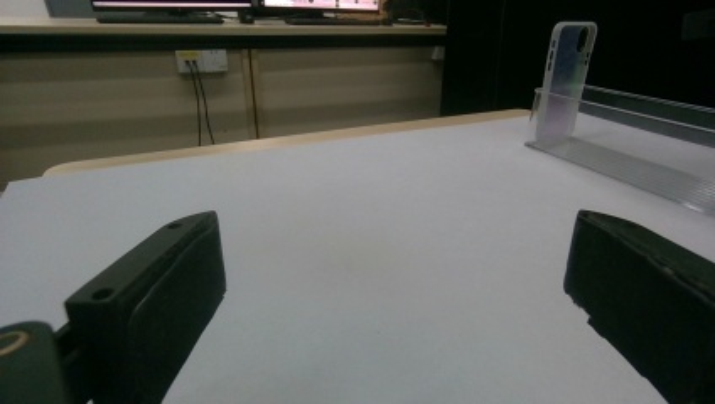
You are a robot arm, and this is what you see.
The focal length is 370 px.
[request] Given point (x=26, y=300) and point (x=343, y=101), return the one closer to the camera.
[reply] Point (x=26, y=300).
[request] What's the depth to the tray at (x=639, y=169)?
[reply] About 37.2cm.
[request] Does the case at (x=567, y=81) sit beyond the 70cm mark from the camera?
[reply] No.
